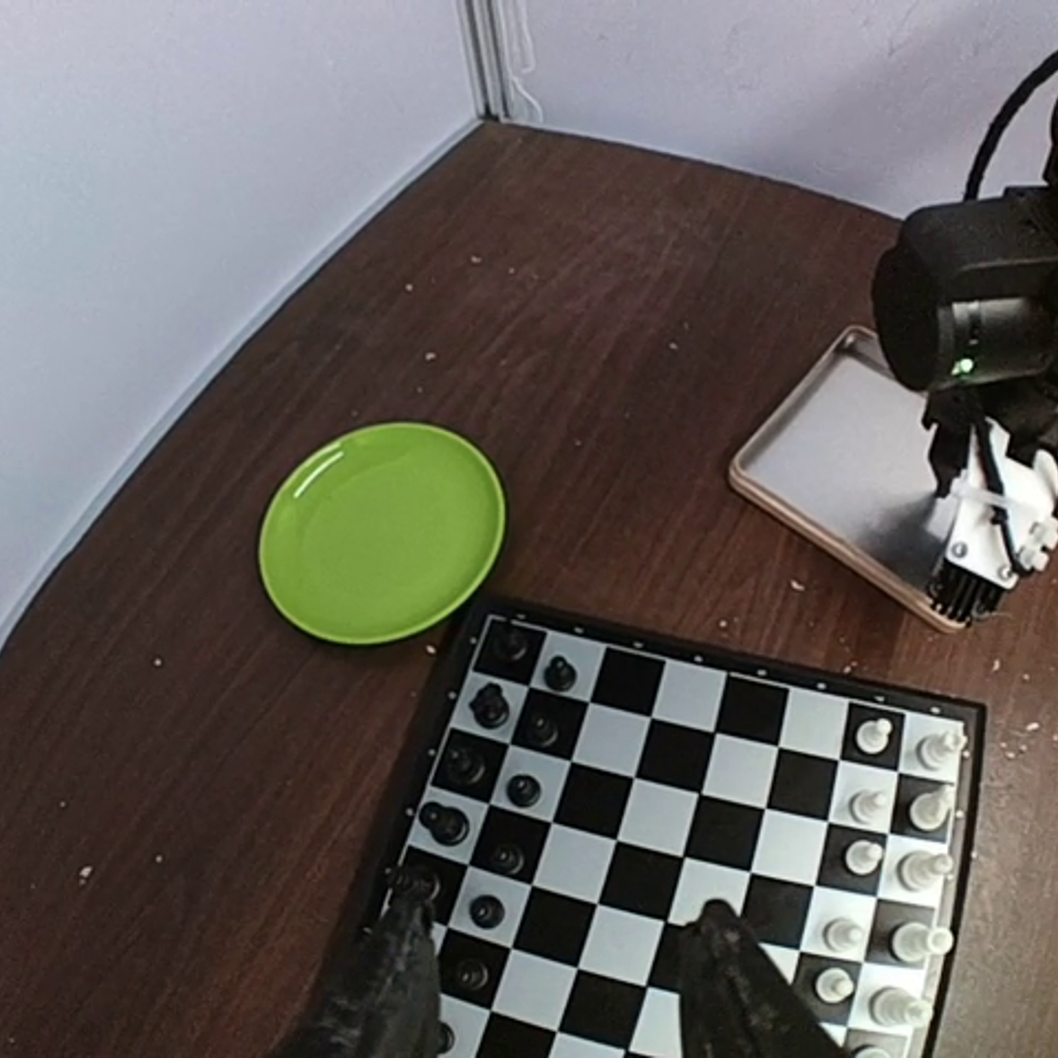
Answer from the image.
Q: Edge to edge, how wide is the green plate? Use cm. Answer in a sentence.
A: Measured across, the green plate comes to 14.9 cm.
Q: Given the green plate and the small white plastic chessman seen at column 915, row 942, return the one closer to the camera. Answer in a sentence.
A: Checking the green plate against the small white plastic chessman seen at column 915, row 942, the one with less depth is the small white plastic chessman.
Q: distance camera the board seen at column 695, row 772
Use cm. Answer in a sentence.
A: From the lens, the board seen at column 695, row 772 is about 34.0 cm away.
